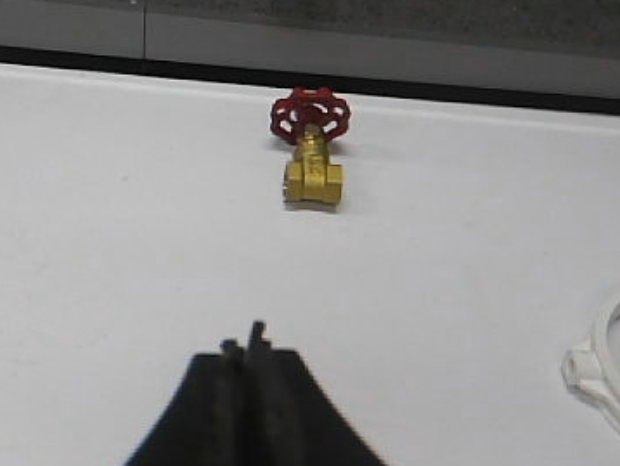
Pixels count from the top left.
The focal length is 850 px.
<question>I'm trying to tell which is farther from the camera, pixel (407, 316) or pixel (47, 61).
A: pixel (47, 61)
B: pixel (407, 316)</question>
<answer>A: pixel (47, 61)</answer>
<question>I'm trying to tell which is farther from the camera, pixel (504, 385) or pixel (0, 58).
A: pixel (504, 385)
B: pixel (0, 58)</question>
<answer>B: pixel (0, 58)</answer>
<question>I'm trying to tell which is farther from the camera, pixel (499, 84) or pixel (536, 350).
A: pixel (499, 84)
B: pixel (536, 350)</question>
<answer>A: pixel (499, 84)</answer>
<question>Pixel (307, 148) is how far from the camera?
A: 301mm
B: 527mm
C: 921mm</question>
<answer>B: 527mm</answer>
